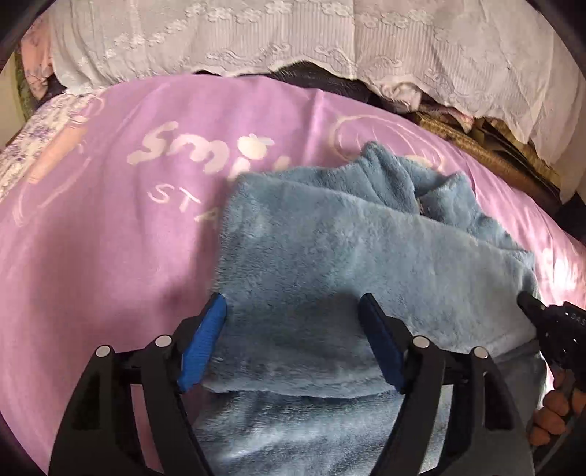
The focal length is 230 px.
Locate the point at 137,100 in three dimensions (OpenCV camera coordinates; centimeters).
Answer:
(-24.9, -22.8, 24.9)

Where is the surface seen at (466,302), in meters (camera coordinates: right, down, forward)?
(0.119, 0.042, 0.114)

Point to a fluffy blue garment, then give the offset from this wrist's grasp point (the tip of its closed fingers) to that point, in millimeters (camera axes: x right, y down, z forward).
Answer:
(366,264), offset (43, -21, -8)

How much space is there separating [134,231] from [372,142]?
219 millimetres

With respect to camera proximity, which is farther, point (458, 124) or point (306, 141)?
point (458, 124)

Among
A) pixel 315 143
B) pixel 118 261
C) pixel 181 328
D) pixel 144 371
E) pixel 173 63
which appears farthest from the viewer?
pixel 173 63

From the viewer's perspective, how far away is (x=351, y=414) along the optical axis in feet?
0.259

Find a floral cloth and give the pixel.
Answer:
(25, 154)

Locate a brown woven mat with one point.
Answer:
(494, 161)

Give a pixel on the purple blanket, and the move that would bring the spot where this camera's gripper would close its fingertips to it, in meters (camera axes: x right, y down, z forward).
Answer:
(110, 238), offset (-0.130, -0.036, -0.006)

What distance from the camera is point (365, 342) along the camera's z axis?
0.099 meters

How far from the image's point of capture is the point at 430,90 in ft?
1.040

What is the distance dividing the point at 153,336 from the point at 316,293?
9.6cm

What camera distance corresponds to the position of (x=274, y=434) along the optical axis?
0.071 m

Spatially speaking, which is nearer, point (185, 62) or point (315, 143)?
point (315, 143)

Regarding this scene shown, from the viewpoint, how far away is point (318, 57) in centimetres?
33.8

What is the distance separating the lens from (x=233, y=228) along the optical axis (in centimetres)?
13.6

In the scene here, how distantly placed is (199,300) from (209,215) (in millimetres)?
65

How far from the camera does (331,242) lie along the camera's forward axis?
4.97 inches

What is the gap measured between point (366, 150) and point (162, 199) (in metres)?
0.182

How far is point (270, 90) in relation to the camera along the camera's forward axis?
290 mm
